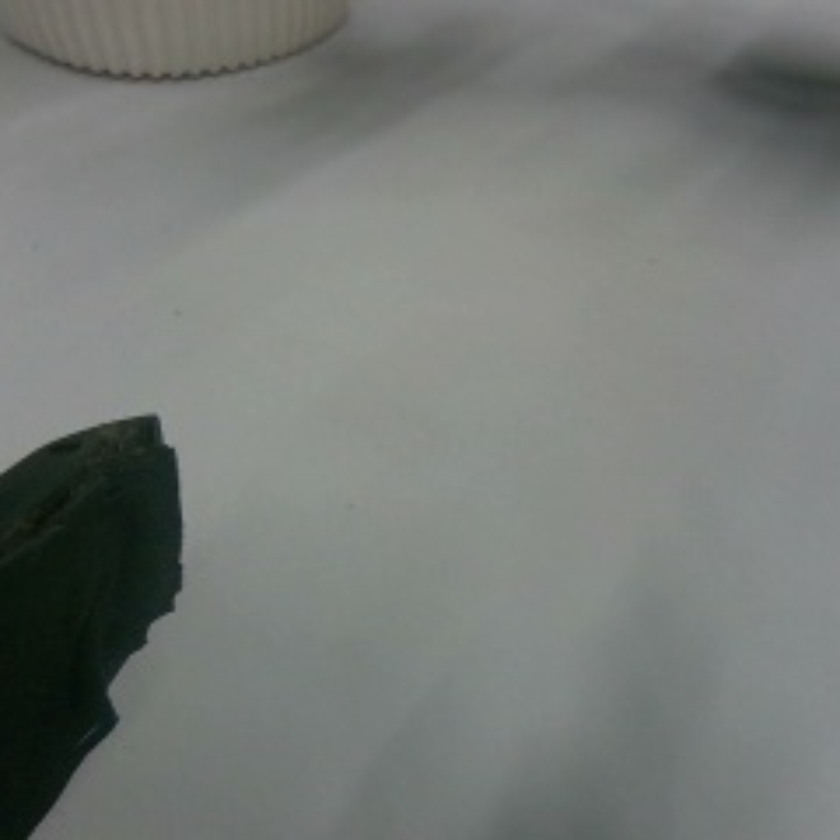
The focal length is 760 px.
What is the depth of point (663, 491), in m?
0.187
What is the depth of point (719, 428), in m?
0.204
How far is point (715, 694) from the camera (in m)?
0.154
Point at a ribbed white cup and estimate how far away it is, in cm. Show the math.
Location: (173, 33)
Opposite edges: (12, 40), (323, 40)
Size in the image = 323 - 12 = 311 px
Actual size: about 11.7 cm
Distance from the camera = focal length * actual size / size in the image = 760 * 11.7 / 311 = 28.6 cm
